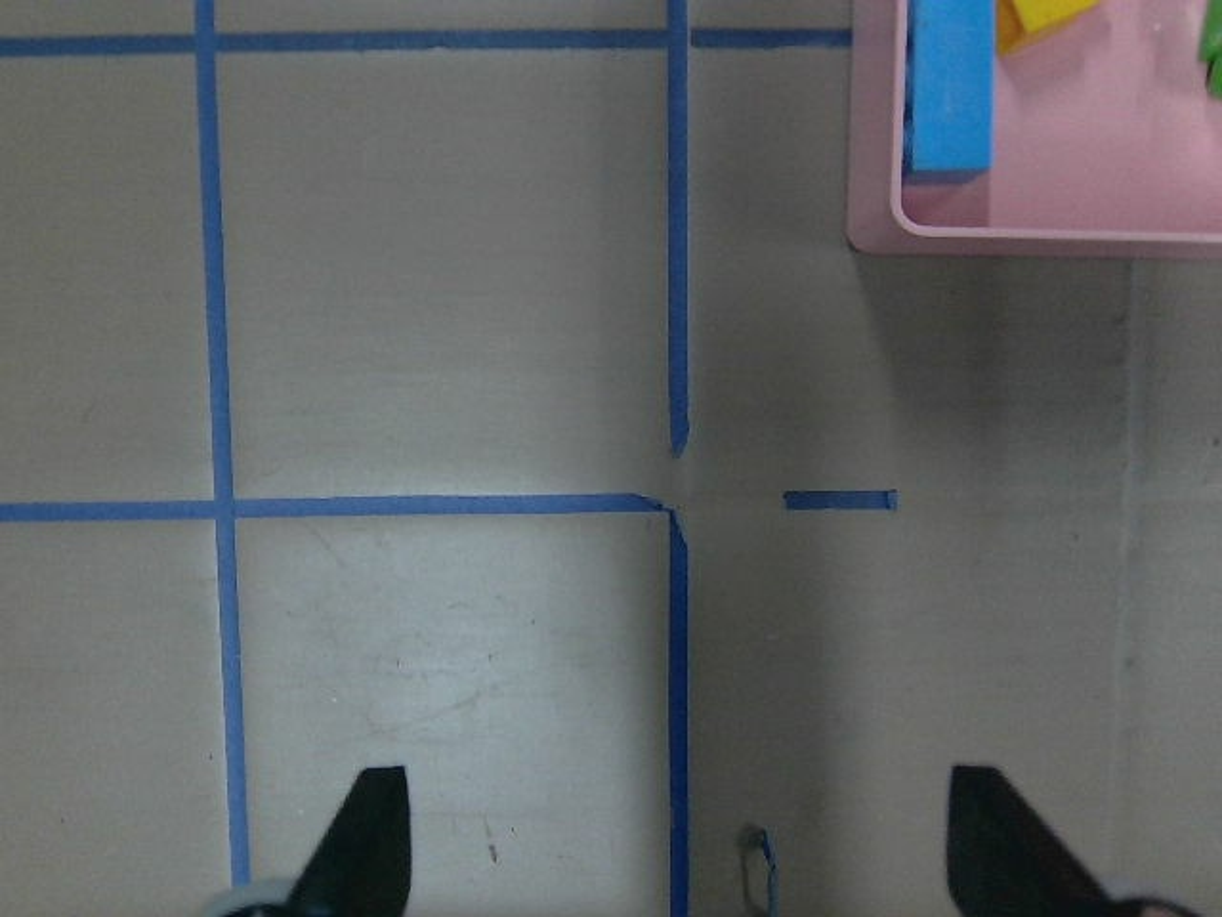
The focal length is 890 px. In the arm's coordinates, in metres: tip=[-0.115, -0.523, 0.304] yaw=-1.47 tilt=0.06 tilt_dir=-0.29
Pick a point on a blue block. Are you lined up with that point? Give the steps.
Blue block: pixel (951, 88)
Spot straight below the gripper: (630, 537)
Offset right in the picture ≈ 0.157 m
Offset up in the picture ≈ 0.216 m
Picture right, in the arm's axes = (cos(yaw), sin(yaw)) = (cos(-1.47), sin(-1.47)) = (0.101, -0.995)
Picture up, in the arm's axes = (-sin(yaw), cos(yaw)) = (0.995, 0.101)
Move = offset right × picture right + offset up × picture up = 0.157 × (0.101, -0.995) + 0.216 × (0.995, 0.101) = (0.231, -0.134) m
New position = tip + move = (-0.115, -0.523) + (0.231, -0.134) = (0.116, -0.657) m
Distance to move = √(0.231² + (-0.134)²) = 0.267 m
Lined up (within 0.02 m)? 0.267 ≥ 0.02, so no
